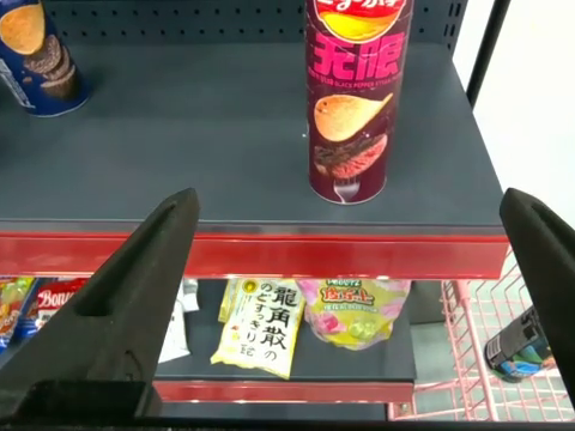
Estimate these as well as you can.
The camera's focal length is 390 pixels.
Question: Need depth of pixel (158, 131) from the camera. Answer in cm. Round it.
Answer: 40

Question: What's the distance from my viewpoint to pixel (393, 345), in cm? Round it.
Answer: 66

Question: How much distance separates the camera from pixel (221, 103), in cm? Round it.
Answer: 42

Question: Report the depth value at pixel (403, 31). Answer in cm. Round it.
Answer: 21

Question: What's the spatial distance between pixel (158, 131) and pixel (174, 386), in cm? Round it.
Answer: 46

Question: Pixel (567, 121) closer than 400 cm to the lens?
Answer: yep

